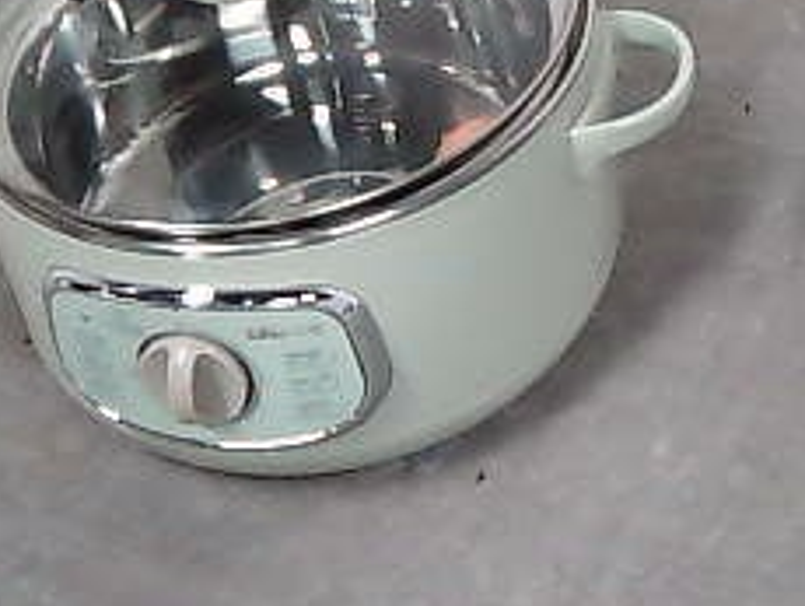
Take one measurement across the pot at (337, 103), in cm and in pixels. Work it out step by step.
Real size ~ 23.0 cm
Opposite edges: (12, 279), (597, 8)
Size in the image = sqrt((597 - 12)**2 + (279 - 8)**2) = 645 px
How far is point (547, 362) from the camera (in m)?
0.60
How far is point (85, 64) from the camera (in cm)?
63.4
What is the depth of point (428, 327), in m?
0.54
